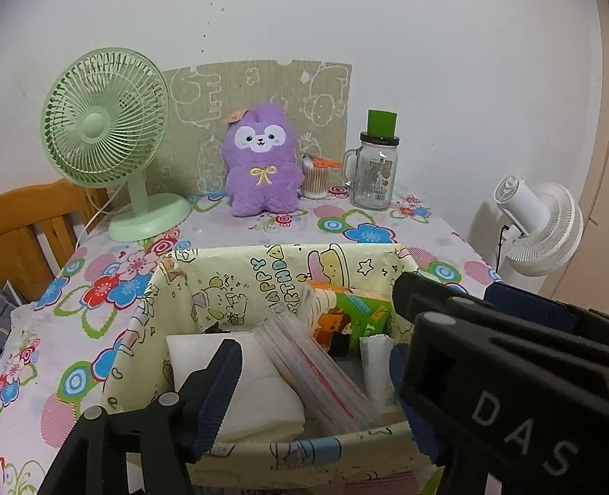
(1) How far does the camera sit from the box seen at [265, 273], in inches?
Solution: Around 8.7in
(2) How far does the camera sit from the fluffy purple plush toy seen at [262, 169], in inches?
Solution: Around 18.5in
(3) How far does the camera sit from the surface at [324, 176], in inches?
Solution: Around 21.5in
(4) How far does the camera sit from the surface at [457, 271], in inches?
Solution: Around 14.3in
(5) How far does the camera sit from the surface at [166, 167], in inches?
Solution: Around 21.8in
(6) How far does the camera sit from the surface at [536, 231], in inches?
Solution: Around 22.1in
